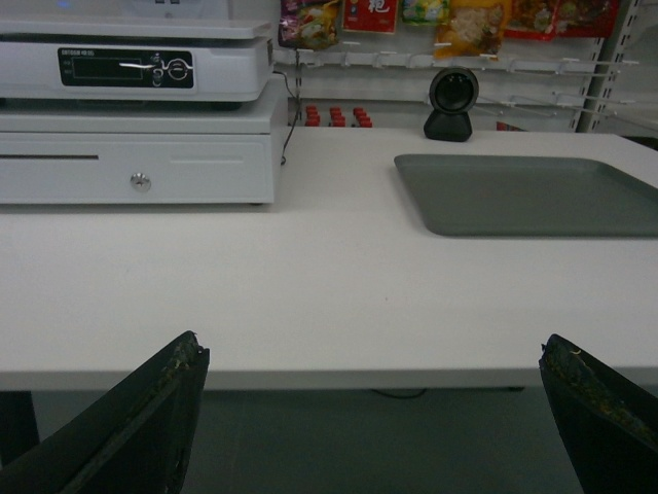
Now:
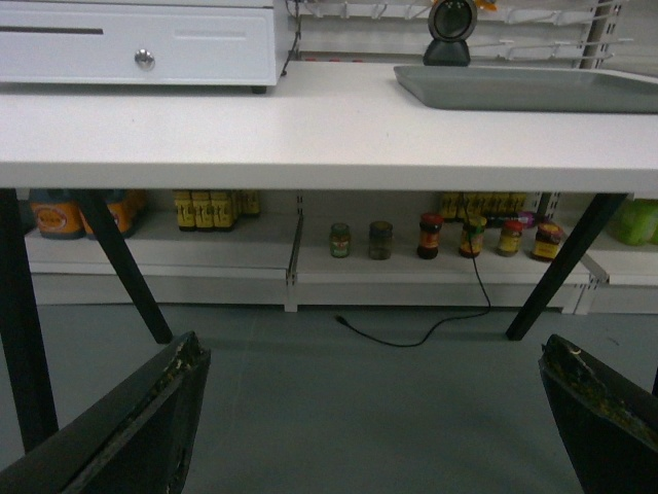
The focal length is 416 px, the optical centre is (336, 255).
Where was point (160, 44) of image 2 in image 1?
[156, 168]
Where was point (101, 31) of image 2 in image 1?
[97, 157]
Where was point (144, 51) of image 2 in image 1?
[140, 175]
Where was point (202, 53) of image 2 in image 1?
[198, 175]
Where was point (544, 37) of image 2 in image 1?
[546, 85]
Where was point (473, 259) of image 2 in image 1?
hidden
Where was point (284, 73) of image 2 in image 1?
[283, 160]
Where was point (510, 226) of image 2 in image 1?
hidden
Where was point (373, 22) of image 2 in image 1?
[374, 69]
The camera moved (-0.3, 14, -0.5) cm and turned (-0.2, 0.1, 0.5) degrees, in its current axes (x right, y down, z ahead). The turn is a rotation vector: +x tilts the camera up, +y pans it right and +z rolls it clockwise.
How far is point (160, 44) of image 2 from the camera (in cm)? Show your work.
Same point in image 1: (156, 168)
Lens distortion: small
Without the rotation = (156, 168) rotated by (0.2, -0.1, -0.5) degrees = (154, 168)
Disparity in y = 168 − 44 = 124 px
Pixels from centre = 168 − 255 = -87 px
Depth = (focal length × move down − pixels from centre × move ahead) / disparity = (416 × 14 − (-87) × (-0.5)) / 124 = (5824 − 43.5) / 124 = 5780.5 / 124 = 46.6 cm
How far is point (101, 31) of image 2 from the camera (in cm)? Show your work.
Same point in image 1: (97, 157)
Lens distortion: small
Without the rotation = (97, 157) rotated by (0.2, -0.1, -0.5) degrees = (95, 157)
Disparity in y = 157 − 31 = 126 px
Pixels from centre = 157 − 255 = -98 px
Depth = (focal length × move down − pixels from centre × move ahead) / disparity = (416 × 14 − (-98) × (-0.5)) / 126 = (5824 − 49) / 126 = 5775 / 126 = 45.8 cm
